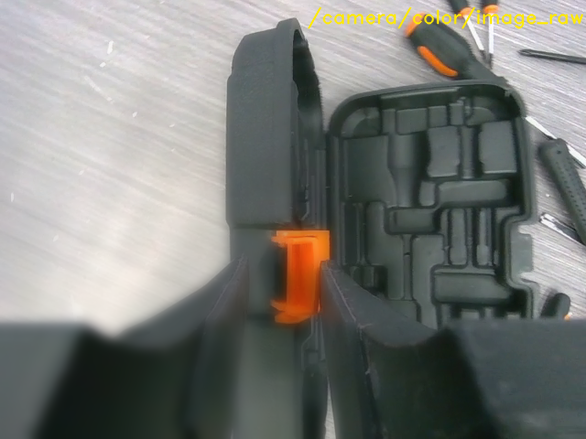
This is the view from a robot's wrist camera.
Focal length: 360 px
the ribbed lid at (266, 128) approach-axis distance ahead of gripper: 5.0 centimetres.
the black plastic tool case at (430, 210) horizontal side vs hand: Right.
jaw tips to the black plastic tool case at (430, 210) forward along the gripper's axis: 10.2 centimetres.
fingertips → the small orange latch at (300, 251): 1.2 centimetres.
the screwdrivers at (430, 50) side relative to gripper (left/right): Right.
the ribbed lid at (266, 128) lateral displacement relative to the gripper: Left 0.7 centimetres.
